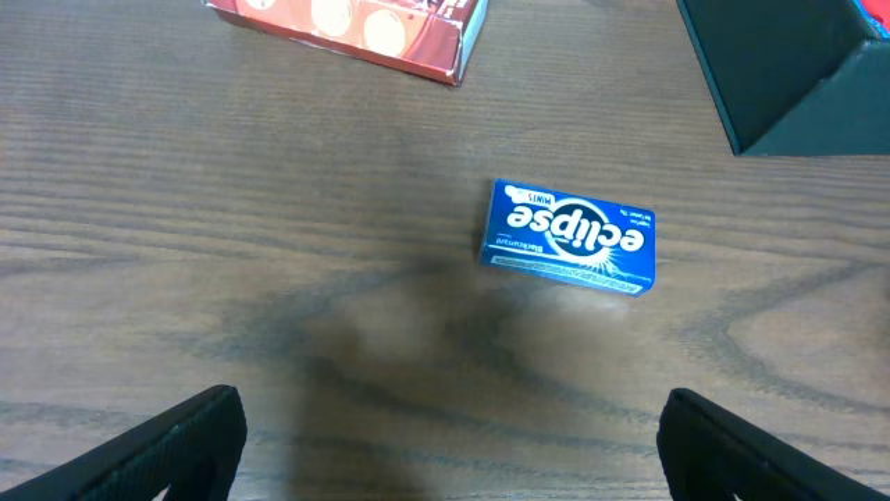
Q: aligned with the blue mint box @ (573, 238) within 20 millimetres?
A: No
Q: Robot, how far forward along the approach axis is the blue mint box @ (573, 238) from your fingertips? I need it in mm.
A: 110
